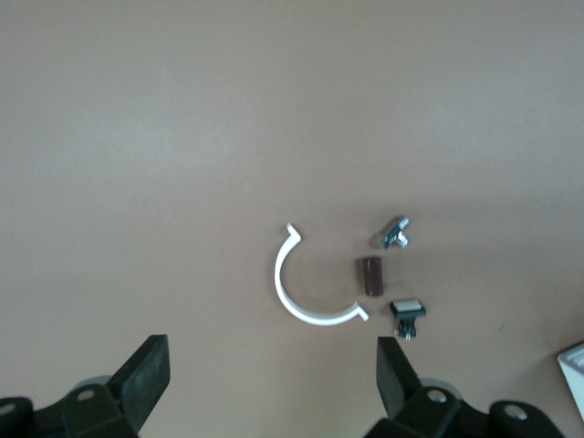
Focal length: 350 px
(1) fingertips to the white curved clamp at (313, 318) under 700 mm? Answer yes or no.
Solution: yes
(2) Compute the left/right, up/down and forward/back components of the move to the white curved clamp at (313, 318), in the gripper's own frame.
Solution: right by 40 mm, down by 129 mm and forward by 401 mm
